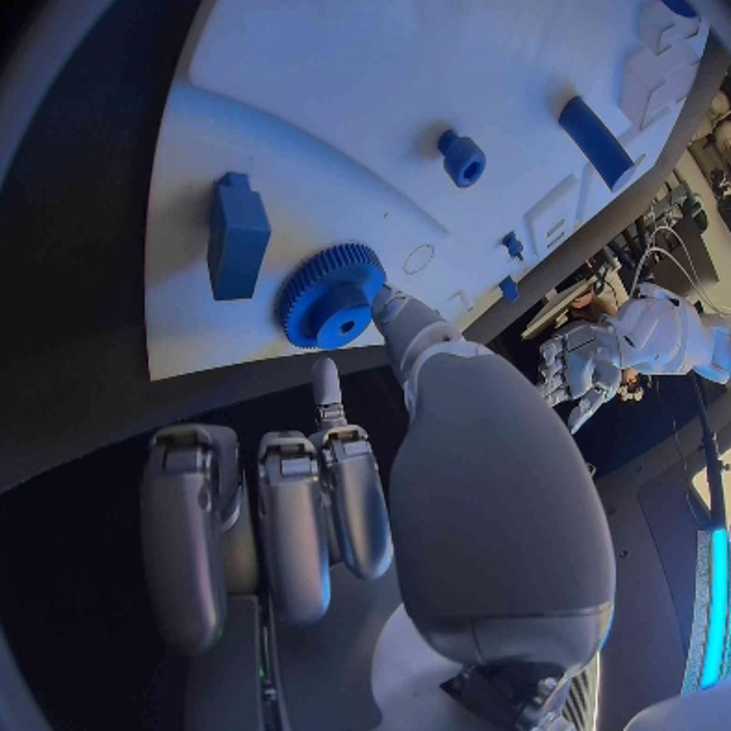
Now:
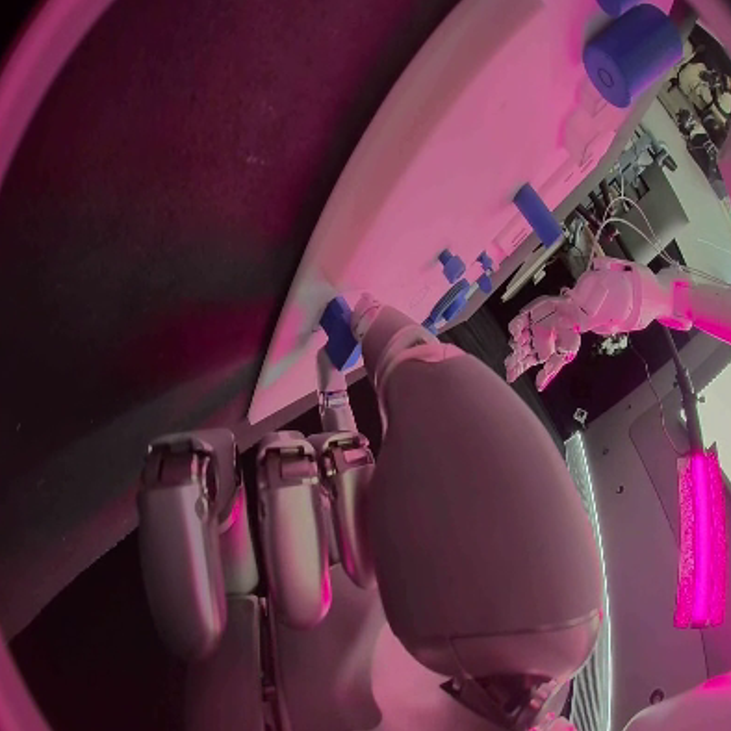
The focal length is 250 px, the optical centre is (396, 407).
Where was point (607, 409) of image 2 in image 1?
[618, 467]
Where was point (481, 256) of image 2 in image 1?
[508, 238]
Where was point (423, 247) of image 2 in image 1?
[418, 104]
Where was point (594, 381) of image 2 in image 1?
[606, 437]
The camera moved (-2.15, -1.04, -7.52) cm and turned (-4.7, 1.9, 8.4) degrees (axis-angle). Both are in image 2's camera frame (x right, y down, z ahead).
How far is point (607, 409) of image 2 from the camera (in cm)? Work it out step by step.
Same point in image 1: (618, 467)
Lens distortion: too large to triangulate
Depth ≈ 236.0 cm
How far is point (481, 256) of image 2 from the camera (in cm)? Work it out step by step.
Same point in image 1: (508, 238)
Lens distortion: too large to triangulate
Depth ≈ 24.9 cm
